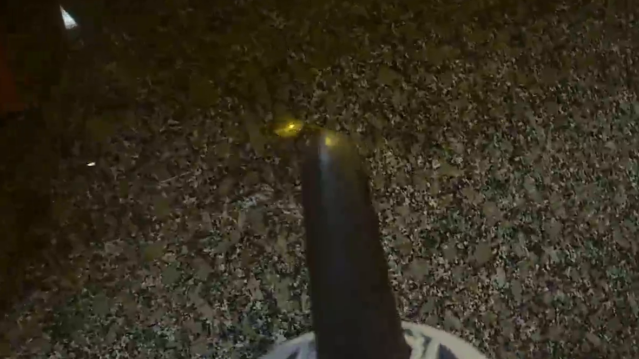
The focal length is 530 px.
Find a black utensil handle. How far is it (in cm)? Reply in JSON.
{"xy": [347, 252], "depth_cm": 10.8}
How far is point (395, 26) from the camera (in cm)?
53.5
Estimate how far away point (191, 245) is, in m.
0.48
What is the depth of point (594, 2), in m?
0.59
